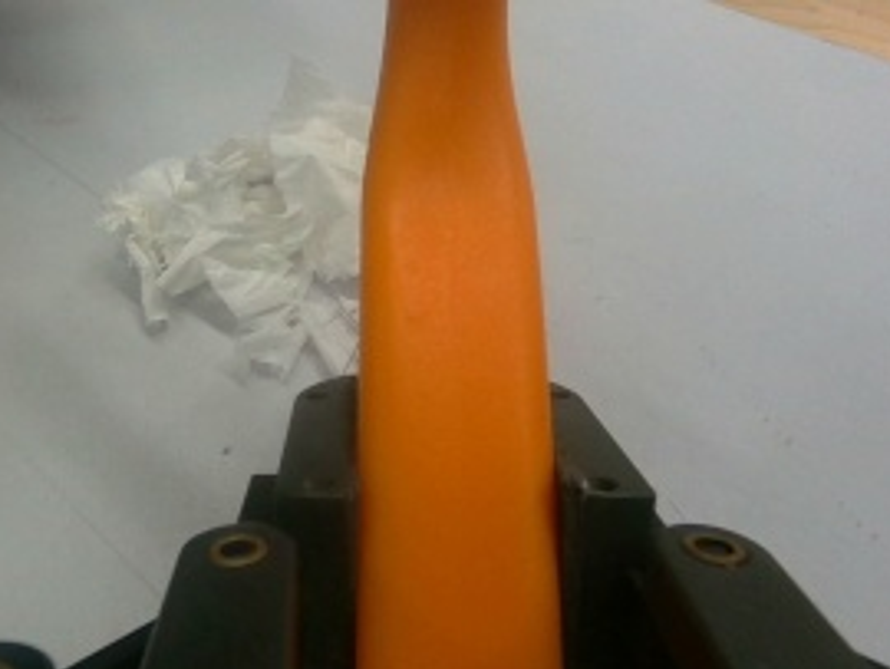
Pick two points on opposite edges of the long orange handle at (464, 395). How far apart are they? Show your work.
True span ~ 2.2 cm
Edge pixels: (360, 395), (548, 395)
Apparent span = 548 - 360 = 188 px
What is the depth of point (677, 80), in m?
0.33
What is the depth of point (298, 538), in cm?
7.7
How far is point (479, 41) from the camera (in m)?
0.10
